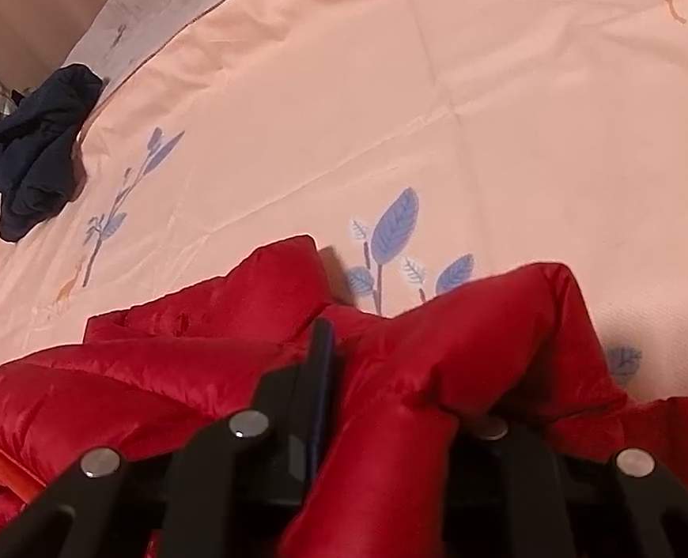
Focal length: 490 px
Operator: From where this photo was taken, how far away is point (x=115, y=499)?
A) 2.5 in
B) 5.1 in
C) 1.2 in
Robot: A
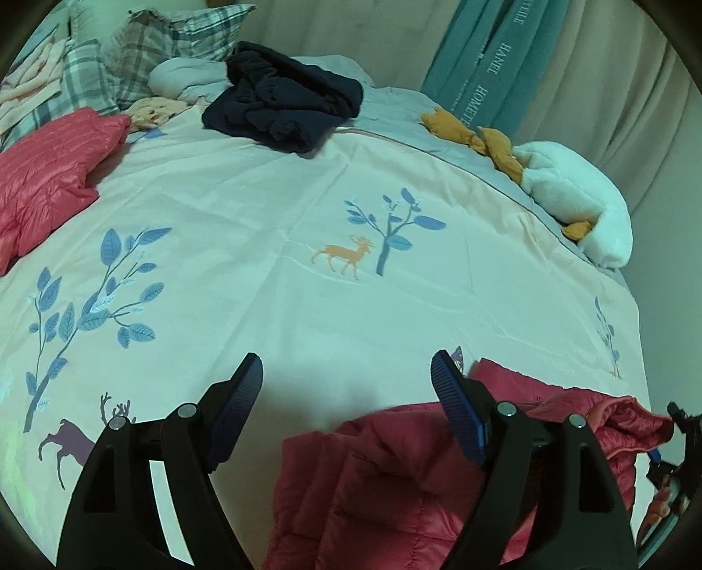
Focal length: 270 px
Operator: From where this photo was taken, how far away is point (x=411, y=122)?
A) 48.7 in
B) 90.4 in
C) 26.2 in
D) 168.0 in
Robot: C
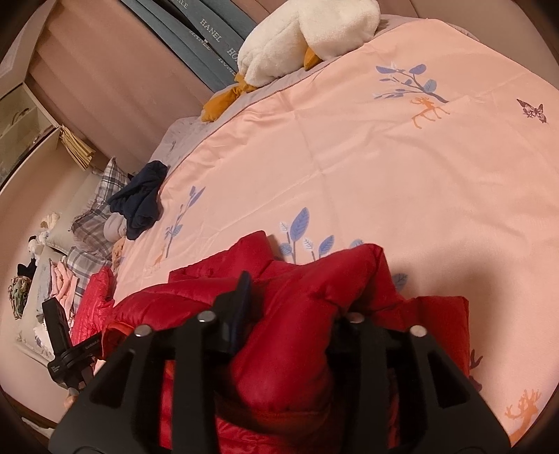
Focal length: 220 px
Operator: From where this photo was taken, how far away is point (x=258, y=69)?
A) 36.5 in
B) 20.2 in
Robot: B
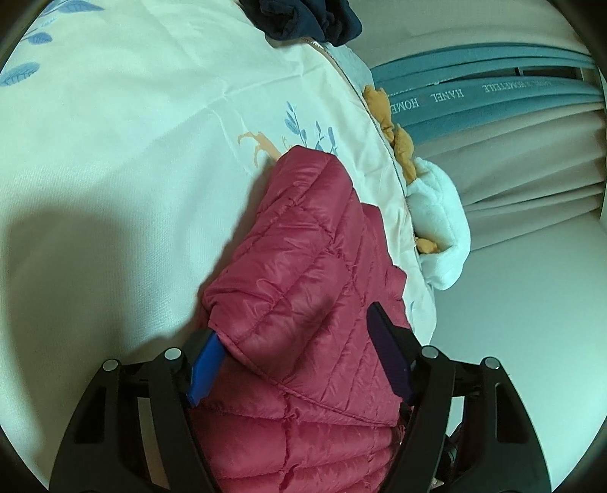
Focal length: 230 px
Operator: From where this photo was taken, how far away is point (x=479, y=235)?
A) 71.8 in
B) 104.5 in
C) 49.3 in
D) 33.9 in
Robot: C
